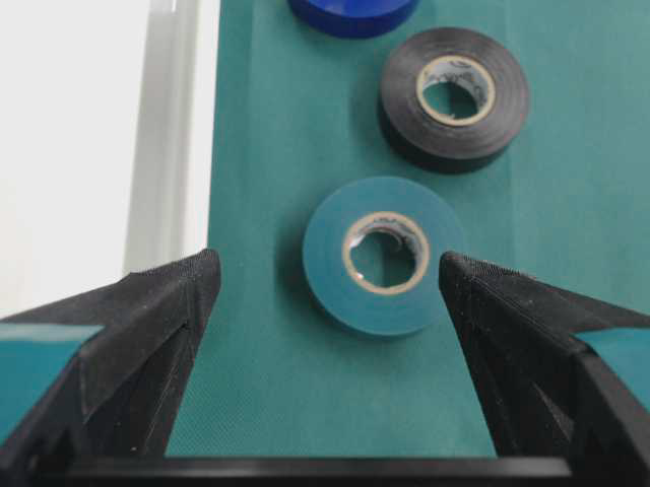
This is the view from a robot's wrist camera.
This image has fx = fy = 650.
- gripper aperture needed for the black roll at (441, 142)? No need to be exact.
- 3 inches.
- Depth estimate for the blue roll at (396, 207), please. No need to be exact.
- 11 inches.
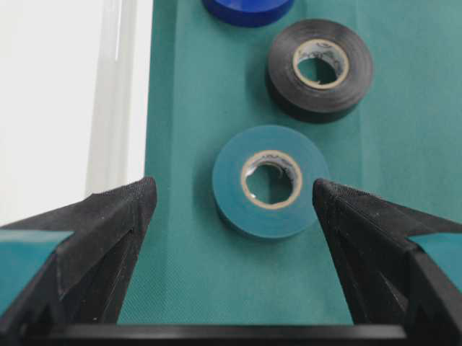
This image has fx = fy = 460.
- Depth estimate for the black roll at (310, 101), please. No need to be exact.
- 12 inches.
